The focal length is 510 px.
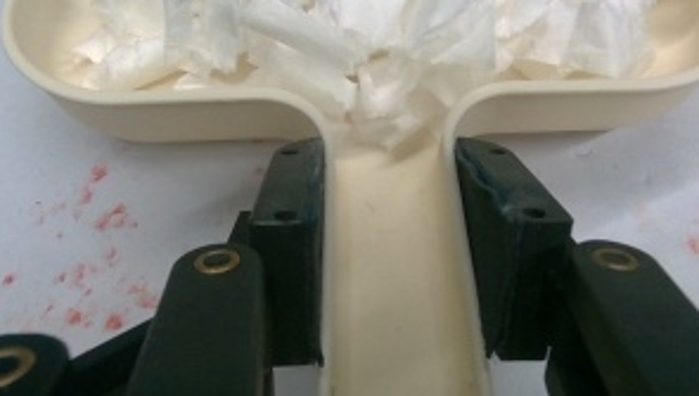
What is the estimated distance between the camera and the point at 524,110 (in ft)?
0.348

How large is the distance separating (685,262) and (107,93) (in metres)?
0.137

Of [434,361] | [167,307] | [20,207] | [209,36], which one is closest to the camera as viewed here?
[167,307]

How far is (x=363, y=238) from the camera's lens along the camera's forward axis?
10.1 cm

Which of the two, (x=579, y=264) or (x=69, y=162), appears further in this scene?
(x=69, y=162)

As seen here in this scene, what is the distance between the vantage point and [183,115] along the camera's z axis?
105 mm

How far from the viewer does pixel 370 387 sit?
0.289ft

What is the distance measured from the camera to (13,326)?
12.6cm

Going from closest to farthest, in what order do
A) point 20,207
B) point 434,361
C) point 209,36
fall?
point 434,361, point 209,36, point 20,207

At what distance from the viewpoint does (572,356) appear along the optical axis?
0.227 ft

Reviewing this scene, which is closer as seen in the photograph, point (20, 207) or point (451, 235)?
point (451, 235)

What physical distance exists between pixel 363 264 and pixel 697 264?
88mm

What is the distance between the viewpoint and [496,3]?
10.4 centimetres

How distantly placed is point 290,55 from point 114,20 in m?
0.042

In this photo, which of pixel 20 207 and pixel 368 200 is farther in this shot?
pixel 20 207

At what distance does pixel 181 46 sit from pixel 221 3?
0.042 feet

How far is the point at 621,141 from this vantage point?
136 mm

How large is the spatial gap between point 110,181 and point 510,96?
104 millimetres

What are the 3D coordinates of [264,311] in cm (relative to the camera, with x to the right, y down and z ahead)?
(-1.1, 1.5, 6.6)

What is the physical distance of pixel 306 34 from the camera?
0.332ft

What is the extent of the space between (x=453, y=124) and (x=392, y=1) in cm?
2.7

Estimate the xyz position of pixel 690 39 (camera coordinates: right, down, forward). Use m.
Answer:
(0.075, -0.035, 0.112)

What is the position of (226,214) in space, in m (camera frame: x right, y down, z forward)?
(-0.032, 0.004, 0.134)
